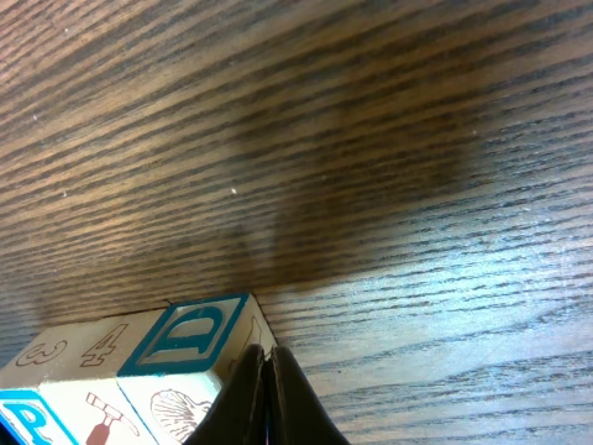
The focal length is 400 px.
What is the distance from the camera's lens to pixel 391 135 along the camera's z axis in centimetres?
8.5

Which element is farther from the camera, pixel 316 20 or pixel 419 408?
pixel 419 408

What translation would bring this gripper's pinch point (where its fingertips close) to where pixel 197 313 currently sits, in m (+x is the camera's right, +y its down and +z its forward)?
(-0.021, -0.009, 0.017)

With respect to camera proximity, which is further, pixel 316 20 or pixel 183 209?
pixel 183 209

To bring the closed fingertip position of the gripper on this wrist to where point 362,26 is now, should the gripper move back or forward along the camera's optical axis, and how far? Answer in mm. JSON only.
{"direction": "back", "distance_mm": 18}

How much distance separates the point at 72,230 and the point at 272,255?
64 millimetres

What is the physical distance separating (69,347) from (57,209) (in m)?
0.044

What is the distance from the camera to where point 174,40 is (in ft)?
0.279

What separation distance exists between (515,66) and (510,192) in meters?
0.025

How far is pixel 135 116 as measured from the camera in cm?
9.6

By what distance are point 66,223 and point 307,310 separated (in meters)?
0.077

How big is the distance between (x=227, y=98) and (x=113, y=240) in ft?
0.191

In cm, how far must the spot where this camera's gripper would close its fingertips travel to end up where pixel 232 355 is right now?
0.8

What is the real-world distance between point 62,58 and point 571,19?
105mm

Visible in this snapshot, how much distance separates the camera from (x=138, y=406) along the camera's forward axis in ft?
0.324

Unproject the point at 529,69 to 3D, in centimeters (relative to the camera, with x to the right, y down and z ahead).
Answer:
(4.2, -2.7, 7.4)

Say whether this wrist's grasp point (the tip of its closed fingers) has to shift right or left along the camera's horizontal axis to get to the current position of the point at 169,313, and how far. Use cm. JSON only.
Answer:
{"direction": "left", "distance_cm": 3.0}

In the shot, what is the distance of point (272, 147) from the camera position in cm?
9.2

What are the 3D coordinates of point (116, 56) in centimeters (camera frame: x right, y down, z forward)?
(-4.2, -3.9, 8.9)

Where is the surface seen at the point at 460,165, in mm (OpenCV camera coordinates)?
(33, -12, 85)

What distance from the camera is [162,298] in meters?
0.122

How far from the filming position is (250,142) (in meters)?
0.092

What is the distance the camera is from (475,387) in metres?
0.110

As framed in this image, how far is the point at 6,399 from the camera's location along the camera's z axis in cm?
11.4

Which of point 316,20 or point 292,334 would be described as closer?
point 316,20
